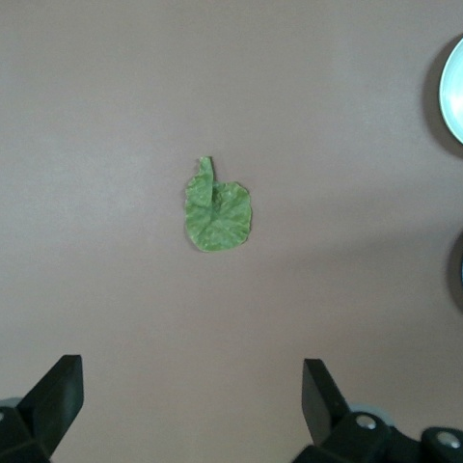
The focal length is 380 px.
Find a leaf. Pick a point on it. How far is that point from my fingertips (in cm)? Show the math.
Where the fingertips would meet: at (193, 377), depth: about 16.4 cm
Leaf: at (217, 207), depth: about 58.7 cm
Ahead = object depth - fingertip depth = 58.7 - 16.4 = 42.3 cm
Right of the fingertips: about 1.1 cm
Down from the fingertips: about -10.6 cm
Straight-line distance = sqrt(ahead^2 + right^2 + down^2) = sqrt(42.3^2 + 1.1^2 + (-10.6)^2) = 43.6 cm
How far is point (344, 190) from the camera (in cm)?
58.3
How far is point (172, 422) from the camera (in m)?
0.63
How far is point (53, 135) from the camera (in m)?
0.58
